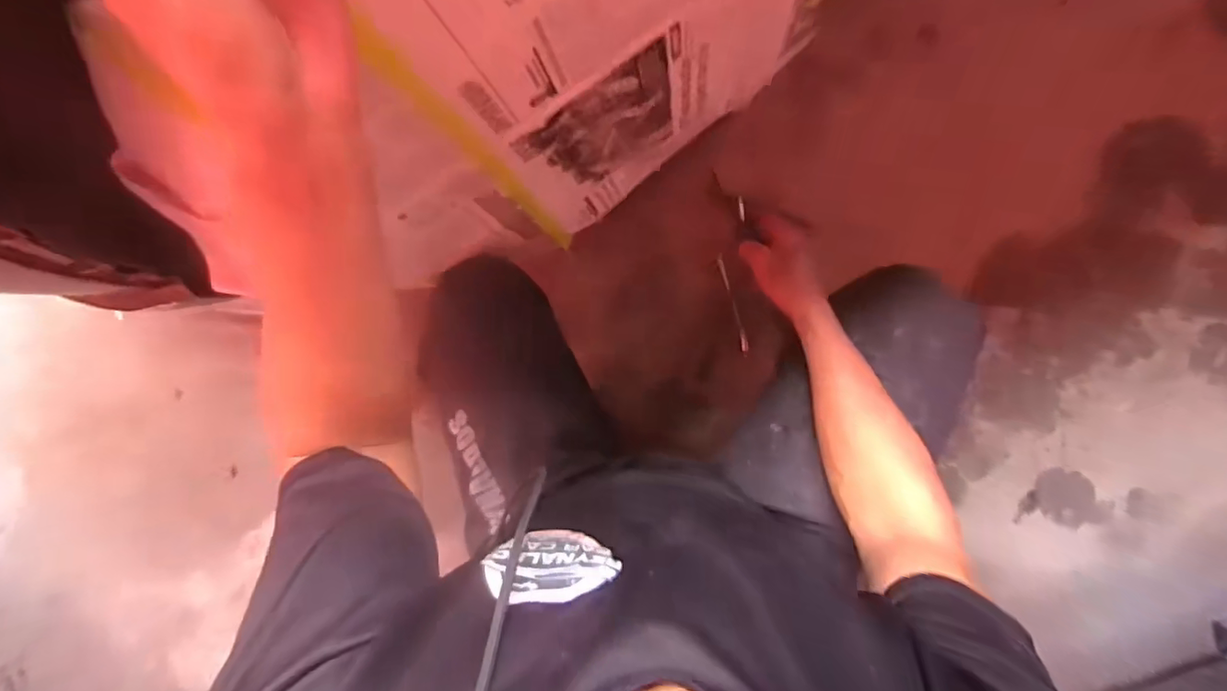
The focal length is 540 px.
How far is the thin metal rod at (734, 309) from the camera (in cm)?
89.0
